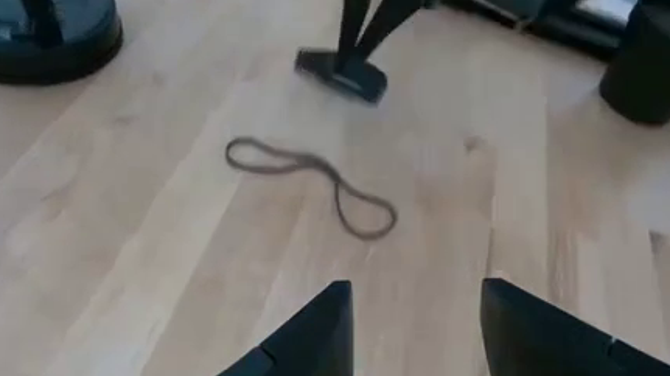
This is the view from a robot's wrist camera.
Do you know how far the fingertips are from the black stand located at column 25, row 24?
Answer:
402 mm in a straight line.
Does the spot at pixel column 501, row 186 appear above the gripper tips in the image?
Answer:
Yes.
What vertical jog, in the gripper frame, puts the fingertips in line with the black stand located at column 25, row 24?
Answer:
Go 57 mm up.
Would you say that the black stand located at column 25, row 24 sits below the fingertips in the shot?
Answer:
No.
